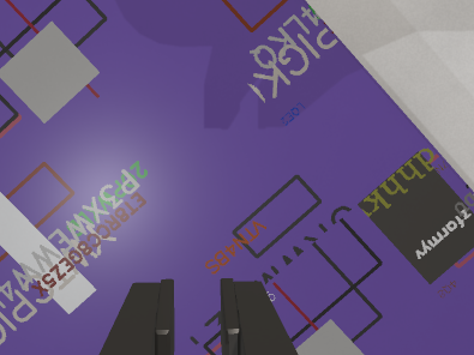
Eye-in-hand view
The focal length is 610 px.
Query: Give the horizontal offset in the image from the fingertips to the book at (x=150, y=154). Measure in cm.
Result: Looks like 1.4 centimeters to the left.
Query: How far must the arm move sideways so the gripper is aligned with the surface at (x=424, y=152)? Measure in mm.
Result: 73 millimeters to the right to line up with the surface at (x=424, y=152).
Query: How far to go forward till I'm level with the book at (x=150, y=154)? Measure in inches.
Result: Still 3.3 inches.
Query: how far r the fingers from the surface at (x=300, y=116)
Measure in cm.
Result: It measures 9.2 centimeters.
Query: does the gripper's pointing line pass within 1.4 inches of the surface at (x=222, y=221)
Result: Yes
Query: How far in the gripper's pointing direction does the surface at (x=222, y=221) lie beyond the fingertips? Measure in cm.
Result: 8.3 centimeters from the fingertips.
